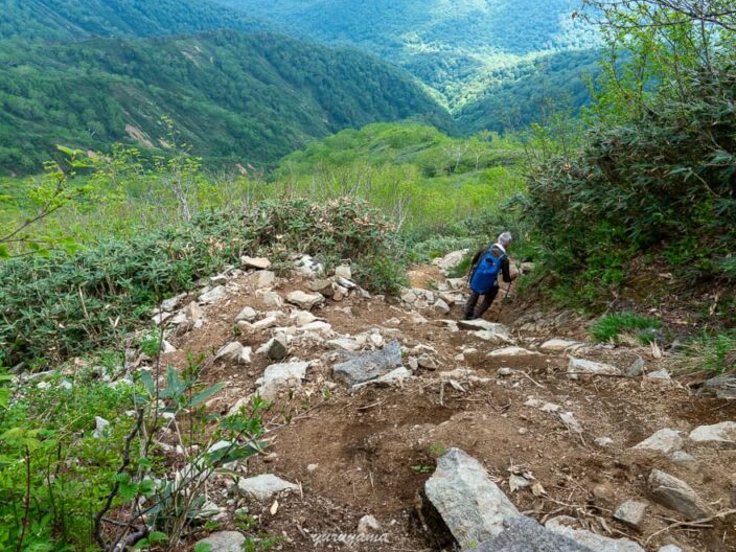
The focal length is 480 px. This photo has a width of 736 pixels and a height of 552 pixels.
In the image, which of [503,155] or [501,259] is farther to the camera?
[503,155]

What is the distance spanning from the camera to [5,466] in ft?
6.58

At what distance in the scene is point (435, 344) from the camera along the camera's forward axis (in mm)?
5495

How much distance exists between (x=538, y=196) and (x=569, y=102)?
2.43m

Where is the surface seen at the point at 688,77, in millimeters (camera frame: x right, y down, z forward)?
(3954, -2448, 6100)

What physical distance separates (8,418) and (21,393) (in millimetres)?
1187

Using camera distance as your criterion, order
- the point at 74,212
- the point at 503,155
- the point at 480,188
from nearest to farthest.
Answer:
the point at 74,212 < the point at 480,188 < the point at 503,155

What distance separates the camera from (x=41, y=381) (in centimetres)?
436

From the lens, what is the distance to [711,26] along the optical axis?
5.87m

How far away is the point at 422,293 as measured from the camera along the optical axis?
29.4 feet

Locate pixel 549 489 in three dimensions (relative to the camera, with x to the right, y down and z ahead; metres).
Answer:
(0.99, 1.17, 2.67)

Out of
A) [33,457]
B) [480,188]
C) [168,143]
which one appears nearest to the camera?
[33,457]

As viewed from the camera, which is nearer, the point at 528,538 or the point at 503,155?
the point at 528,538

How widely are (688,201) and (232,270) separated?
587 cm

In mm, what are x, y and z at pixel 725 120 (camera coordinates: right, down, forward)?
(3888, -1693, 5398)

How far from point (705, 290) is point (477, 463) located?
4.08 metres

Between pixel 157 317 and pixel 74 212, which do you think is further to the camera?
pixel 74 212

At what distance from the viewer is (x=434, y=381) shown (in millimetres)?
3910

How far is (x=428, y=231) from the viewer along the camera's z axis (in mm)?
23429

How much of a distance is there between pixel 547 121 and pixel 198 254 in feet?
20.9

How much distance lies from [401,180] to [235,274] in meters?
29.1

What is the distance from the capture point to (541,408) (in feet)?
11.5

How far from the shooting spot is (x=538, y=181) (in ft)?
25.4
